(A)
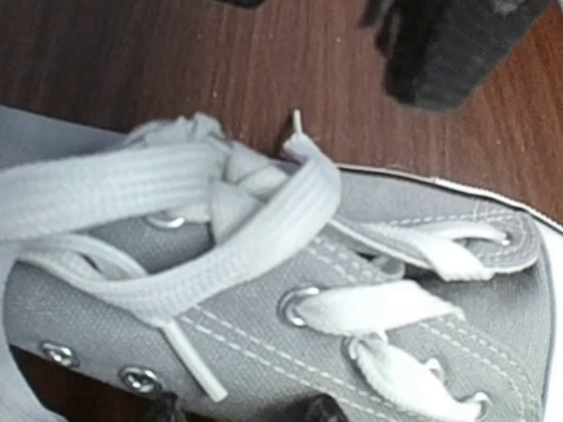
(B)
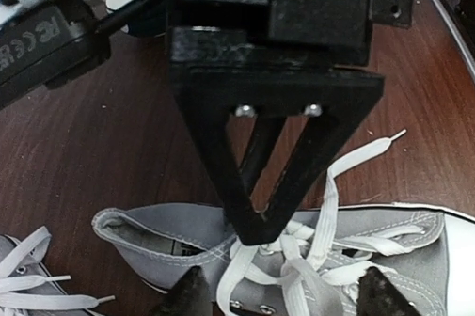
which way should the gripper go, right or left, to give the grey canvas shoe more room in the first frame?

Right.

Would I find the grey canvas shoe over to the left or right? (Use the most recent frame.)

Right.

